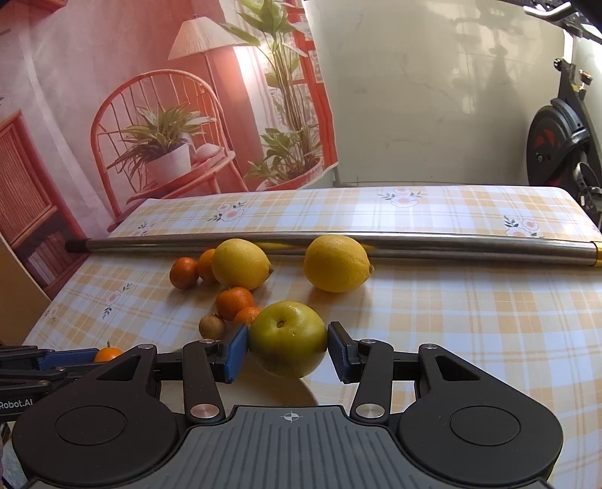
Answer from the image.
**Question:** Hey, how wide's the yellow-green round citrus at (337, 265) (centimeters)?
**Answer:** 6.1 cm

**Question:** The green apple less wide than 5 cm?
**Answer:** yes

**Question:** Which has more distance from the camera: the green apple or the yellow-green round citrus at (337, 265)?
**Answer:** the yellow-green round citrus

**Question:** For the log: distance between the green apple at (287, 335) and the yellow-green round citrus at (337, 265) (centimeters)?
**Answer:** 12.8 cm

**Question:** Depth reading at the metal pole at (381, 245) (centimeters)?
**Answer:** 27.9 cm

